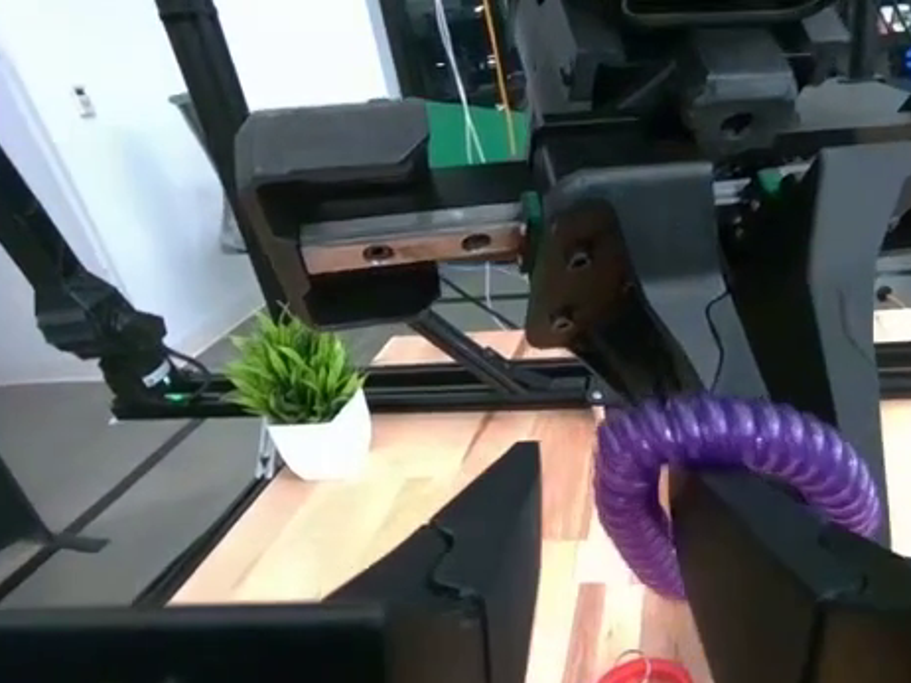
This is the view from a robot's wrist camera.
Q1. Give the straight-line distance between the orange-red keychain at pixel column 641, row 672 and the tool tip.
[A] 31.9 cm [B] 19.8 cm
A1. [A] 31.9 cm

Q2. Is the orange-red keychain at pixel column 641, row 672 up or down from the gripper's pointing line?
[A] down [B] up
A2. [A] down

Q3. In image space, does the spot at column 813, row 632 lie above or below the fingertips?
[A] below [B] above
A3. [A] below

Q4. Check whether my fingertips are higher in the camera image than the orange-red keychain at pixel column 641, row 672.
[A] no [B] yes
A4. [B] yes

